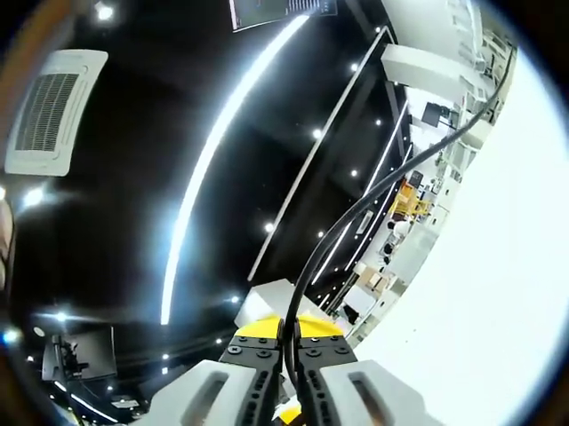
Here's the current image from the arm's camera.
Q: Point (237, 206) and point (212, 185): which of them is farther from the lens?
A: point (237, 206)
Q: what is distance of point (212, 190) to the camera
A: 2.17 m
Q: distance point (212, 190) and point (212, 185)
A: 0.06 m
